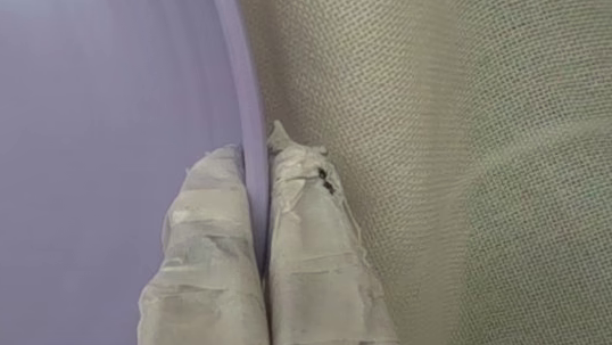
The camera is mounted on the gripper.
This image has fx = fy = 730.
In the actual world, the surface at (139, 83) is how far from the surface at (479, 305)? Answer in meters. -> 0.078
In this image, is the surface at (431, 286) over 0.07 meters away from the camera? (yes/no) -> Yes
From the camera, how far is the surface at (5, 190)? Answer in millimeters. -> 157
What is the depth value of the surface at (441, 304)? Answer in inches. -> 5.6
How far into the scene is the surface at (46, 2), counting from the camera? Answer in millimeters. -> 142
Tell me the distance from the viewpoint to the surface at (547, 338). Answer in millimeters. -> 145
